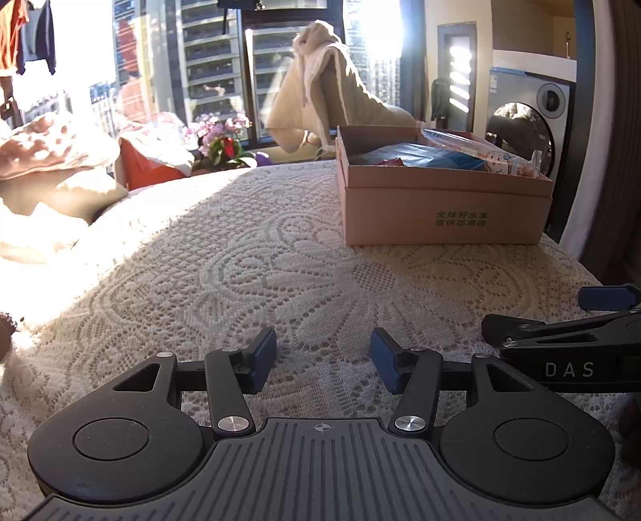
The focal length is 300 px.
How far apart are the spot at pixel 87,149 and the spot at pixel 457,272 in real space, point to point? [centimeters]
40.9 cm
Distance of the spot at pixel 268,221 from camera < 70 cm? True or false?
true
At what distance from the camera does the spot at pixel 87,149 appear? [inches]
10.1 in
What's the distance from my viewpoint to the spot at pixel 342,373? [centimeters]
14.7 cm
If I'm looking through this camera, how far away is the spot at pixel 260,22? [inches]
58.5 in
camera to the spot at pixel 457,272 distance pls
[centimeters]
21.2 cm
